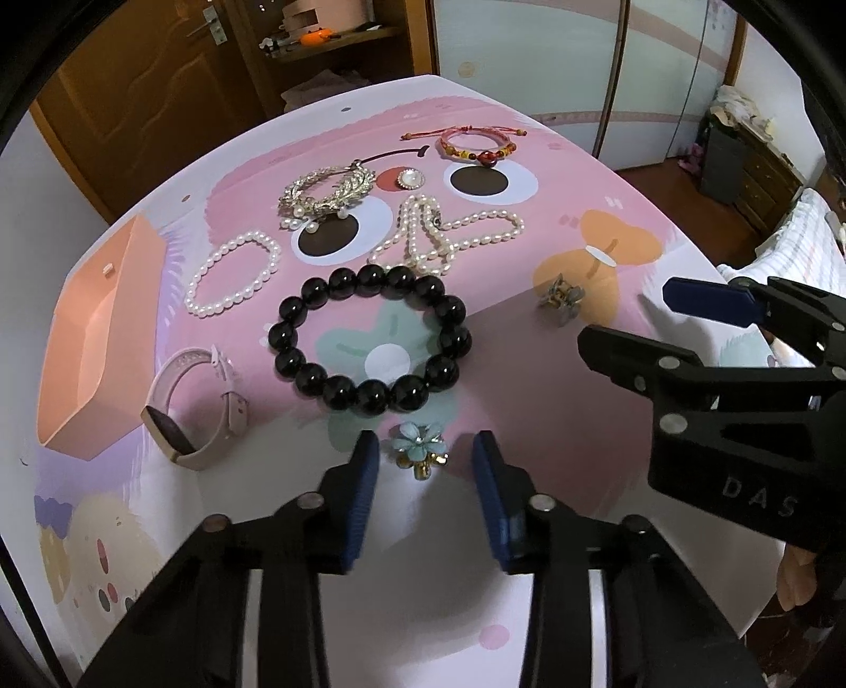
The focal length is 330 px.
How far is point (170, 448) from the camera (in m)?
0.115
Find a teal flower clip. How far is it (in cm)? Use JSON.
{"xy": [421, 443], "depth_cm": 12.6}
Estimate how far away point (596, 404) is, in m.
0.130
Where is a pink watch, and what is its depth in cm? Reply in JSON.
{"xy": [168, 435], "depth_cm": 12.2}
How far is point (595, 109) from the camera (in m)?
0.834
